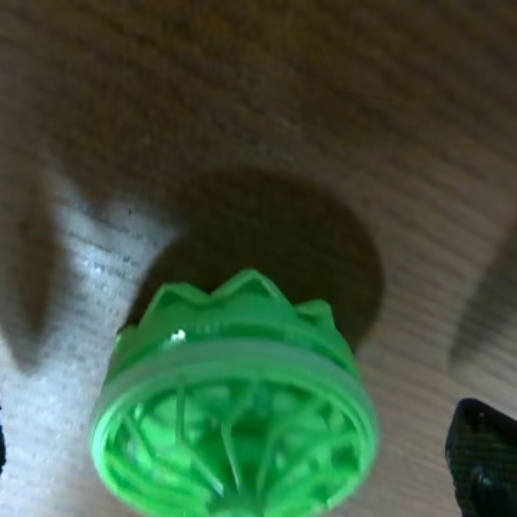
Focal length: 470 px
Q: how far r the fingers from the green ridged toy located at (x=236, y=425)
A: 0.8 inches.
